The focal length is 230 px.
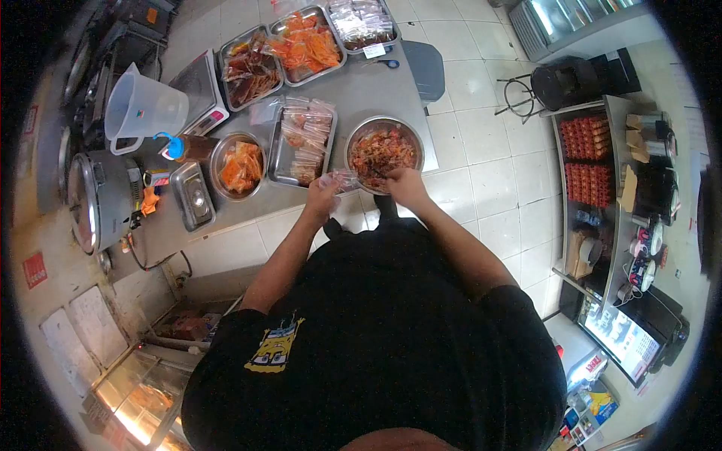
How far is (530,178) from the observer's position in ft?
4.85

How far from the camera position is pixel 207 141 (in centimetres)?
60.5

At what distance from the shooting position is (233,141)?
59.0cm

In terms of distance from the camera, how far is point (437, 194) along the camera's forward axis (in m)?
1.50

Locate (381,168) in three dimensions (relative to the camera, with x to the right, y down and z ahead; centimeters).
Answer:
(5.1, -15.5, 66.0)

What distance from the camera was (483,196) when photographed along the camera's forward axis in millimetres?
1495

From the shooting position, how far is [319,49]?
53.5 cm

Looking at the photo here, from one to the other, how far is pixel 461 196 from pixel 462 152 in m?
0.31

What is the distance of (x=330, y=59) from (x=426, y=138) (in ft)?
1.22

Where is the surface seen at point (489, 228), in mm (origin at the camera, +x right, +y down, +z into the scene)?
(942, 44, 1556)

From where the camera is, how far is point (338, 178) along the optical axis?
0.52 metres

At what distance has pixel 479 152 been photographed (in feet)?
4.71

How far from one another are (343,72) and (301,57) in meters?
0.14

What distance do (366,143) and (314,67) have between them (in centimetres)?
30.5

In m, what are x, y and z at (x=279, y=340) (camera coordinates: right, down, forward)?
(-0.103, 0.144, 0.241)

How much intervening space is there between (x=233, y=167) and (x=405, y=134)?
0.53 m

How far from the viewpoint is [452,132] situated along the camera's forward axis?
1.41 m

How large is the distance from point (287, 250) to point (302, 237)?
0.04m
